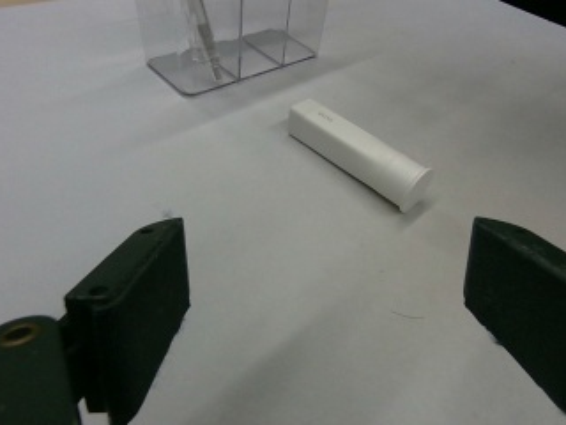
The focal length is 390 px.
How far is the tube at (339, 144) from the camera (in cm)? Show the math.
Physical size ~ 9.2 cm
Opposite edges: (288, 113), (423, 195)
Apparent size = sqrt((423 - 288)**2 + (195 - 113)**2) = 158 px
Distance = focal length * physical size / apparent size = 390 * 9.2 / 158 = 22.7 cm
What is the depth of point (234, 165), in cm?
21.8
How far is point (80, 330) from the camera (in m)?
0.064
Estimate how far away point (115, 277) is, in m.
0.069
